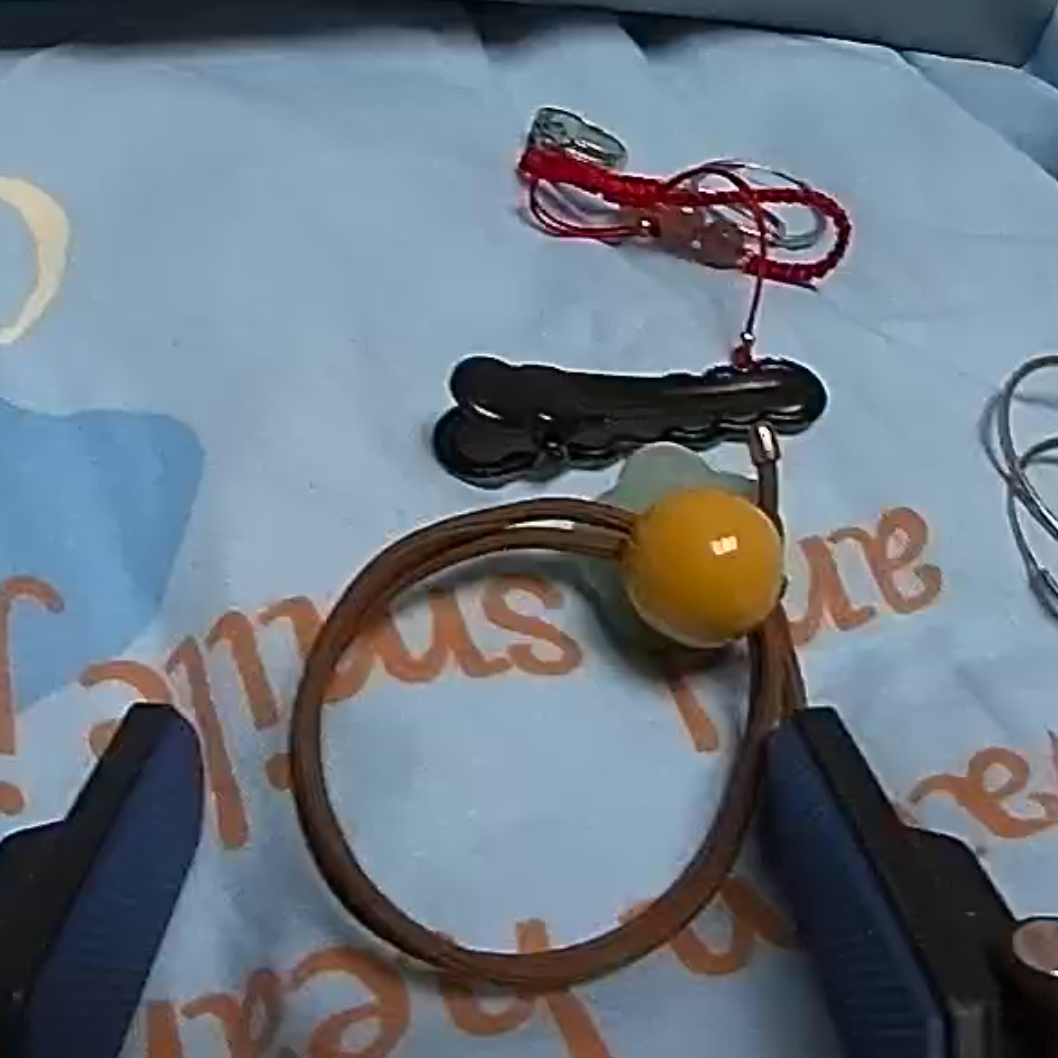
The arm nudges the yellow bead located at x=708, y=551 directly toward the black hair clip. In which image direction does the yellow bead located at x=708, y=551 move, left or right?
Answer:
left
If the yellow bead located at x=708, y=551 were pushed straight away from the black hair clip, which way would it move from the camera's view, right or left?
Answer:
right
